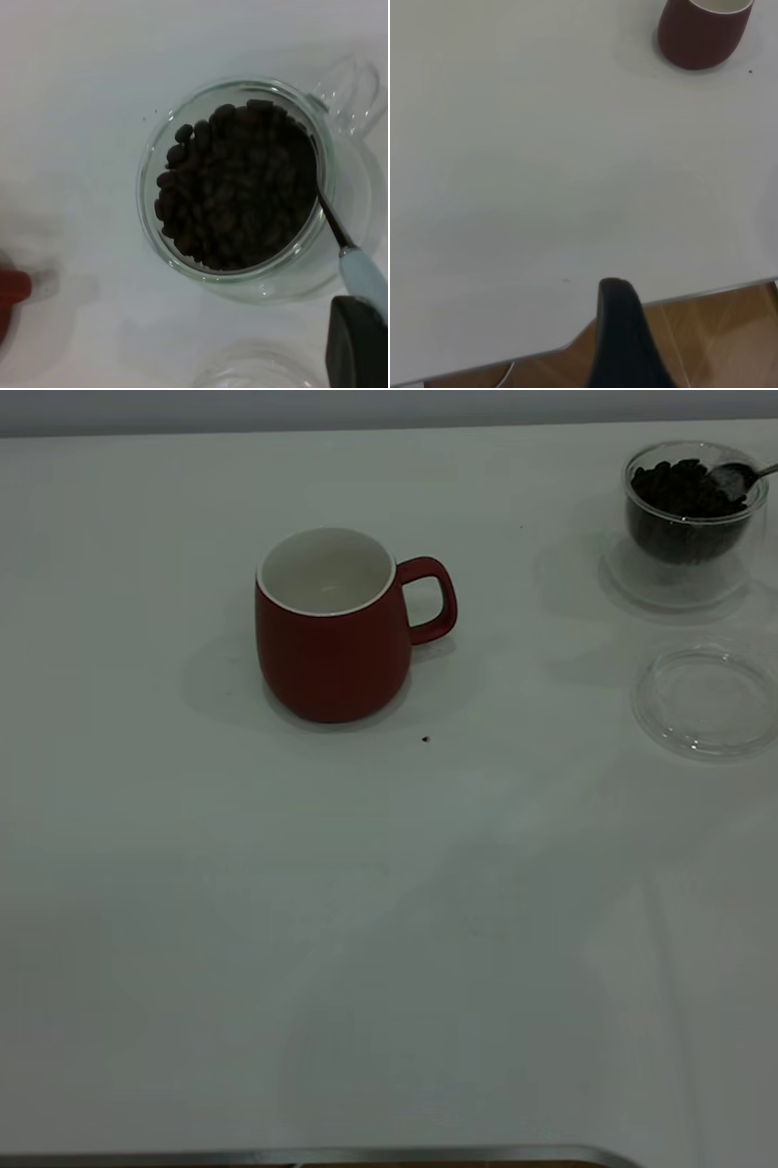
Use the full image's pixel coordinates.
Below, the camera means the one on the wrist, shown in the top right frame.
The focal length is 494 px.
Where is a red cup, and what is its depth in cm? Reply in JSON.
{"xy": [700, 31], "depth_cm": 54.2}
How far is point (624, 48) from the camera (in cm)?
61.2
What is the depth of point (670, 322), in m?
1.340
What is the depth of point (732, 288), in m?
0.486
